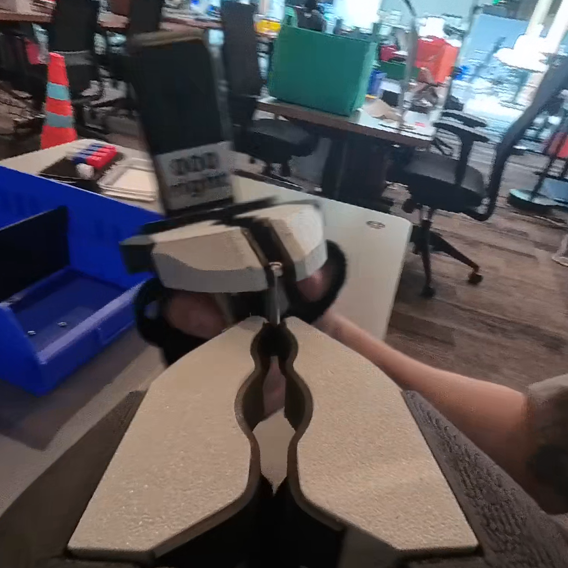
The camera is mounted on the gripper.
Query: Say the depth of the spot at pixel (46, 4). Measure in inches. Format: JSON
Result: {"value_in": 120.1}
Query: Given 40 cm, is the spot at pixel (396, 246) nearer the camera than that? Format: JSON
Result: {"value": false}
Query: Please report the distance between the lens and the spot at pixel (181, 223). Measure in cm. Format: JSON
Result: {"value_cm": 20.0}
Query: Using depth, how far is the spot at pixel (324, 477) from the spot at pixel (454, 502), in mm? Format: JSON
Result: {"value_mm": 22}
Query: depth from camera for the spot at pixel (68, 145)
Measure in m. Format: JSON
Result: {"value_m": 0.965}
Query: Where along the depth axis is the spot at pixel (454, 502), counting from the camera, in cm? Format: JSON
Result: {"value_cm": 6.5}
